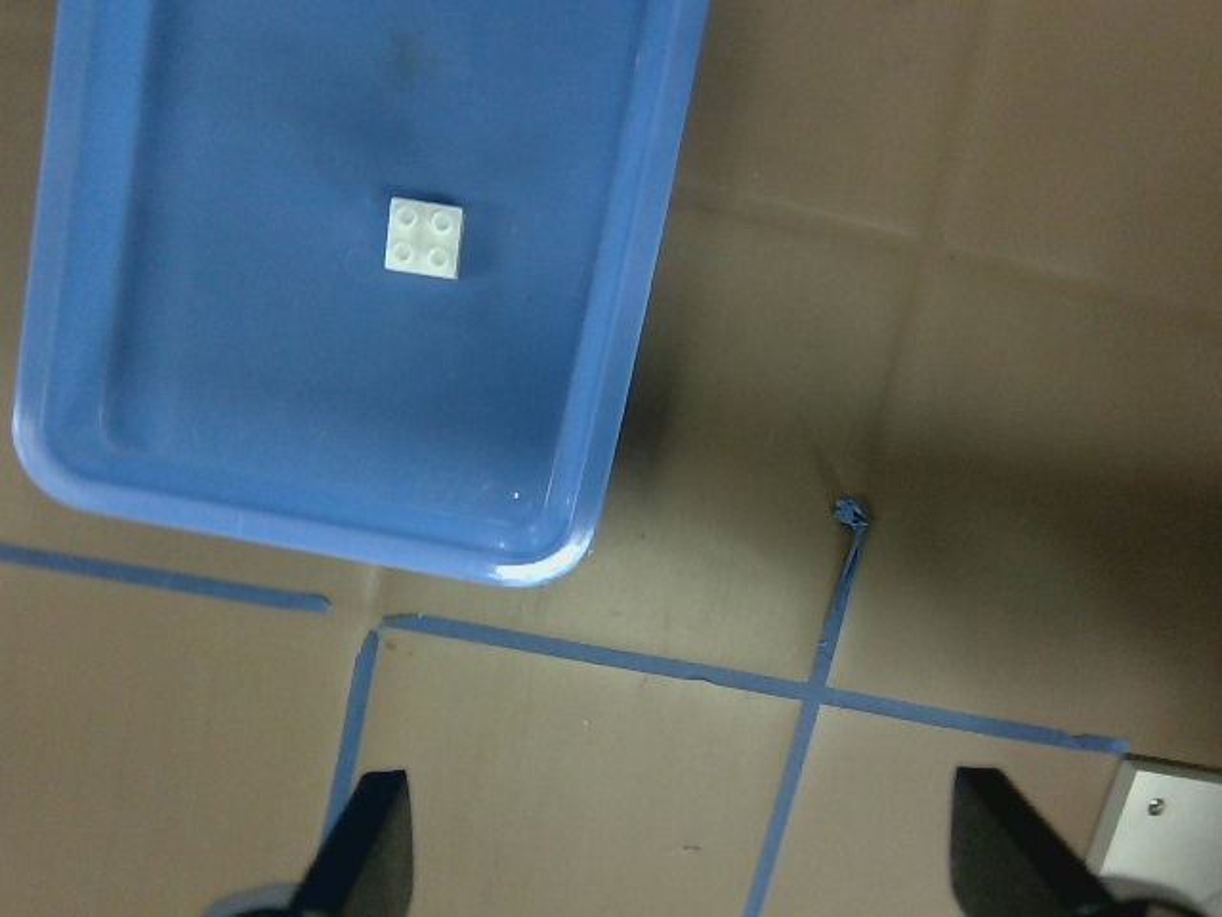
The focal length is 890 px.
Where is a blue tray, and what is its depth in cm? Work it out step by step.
Pixel: (231, 373)
Edges: (37, 228), (646, 296)
Apparent span = √((646 − 37)² + (296 − 228)²) = 613 px
Actual span ≈ 26.4 cm
Depth = focal length × actual span / apparent span = 890 × 26.4 / 613 = 38.3 cm
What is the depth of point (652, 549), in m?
0.46
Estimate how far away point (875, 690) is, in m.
0.48
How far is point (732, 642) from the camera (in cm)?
47.2
